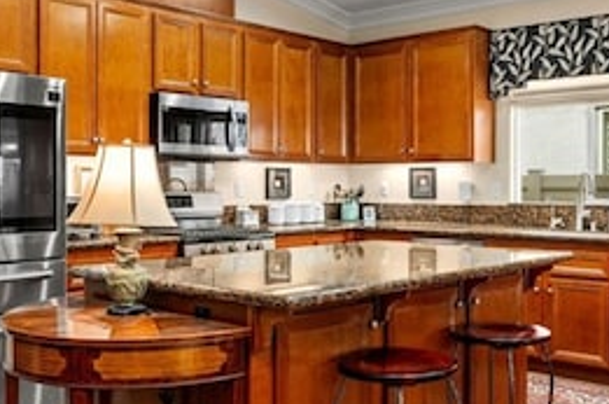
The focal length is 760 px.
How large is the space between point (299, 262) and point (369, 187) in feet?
12.8

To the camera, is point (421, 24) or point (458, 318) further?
point (421, 24)

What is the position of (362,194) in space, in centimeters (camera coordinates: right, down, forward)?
(56, -7, 706)

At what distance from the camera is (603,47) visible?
5359mm

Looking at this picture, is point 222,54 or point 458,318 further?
point 222,54

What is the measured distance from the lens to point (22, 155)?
4.06 meters

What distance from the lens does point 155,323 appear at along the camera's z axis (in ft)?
8.22

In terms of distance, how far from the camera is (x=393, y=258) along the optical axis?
3371 millimetres

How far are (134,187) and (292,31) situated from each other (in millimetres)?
4426

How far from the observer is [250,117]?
610 centimetres

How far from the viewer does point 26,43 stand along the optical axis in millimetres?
4817

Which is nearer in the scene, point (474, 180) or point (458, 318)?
point (458, 318)

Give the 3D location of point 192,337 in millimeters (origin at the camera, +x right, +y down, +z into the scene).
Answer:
(-327, 402, 2302)

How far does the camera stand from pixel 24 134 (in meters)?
4.06

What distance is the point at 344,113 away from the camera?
22.4 feet

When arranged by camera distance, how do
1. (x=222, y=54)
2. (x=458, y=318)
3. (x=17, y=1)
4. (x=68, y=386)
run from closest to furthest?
(x=68, y=386) < (x=458, y=318) < (x=17, y=1) < (x=222, y=54)

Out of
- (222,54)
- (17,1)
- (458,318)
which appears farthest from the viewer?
(222,54)

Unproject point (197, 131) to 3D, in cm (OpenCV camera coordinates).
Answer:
(-77, -52, 563)

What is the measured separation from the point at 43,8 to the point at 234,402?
3.37 metres

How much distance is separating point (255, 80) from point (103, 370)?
4.10 m

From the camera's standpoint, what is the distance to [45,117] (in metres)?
4.12

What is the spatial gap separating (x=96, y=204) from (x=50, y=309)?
1.83 feet

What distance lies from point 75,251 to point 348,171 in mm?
3216
